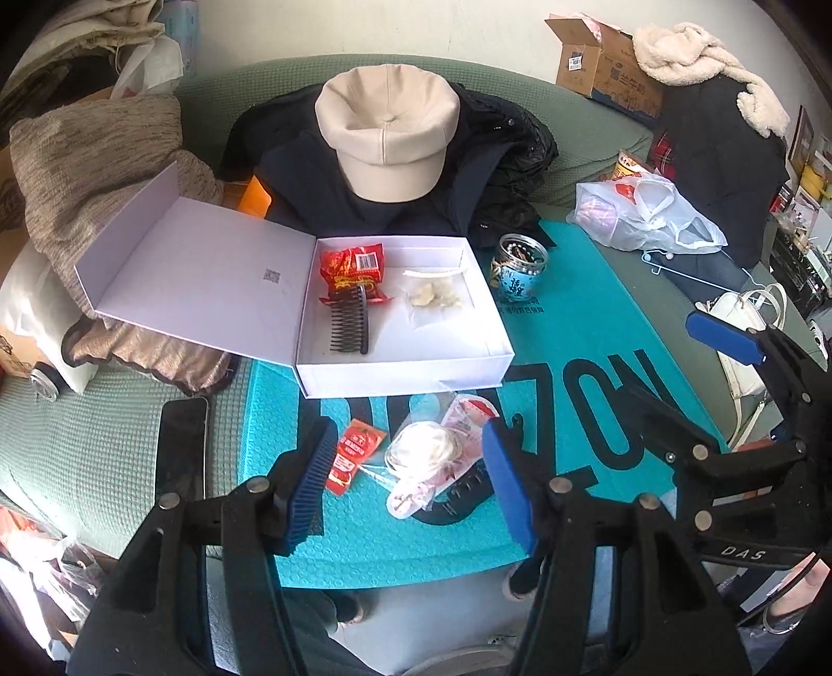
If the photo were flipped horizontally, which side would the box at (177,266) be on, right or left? right
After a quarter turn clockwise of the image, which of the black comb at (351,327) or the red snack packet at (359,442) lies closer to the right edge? the black comb
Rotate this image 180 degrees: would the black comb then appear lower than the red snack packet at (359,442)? yes
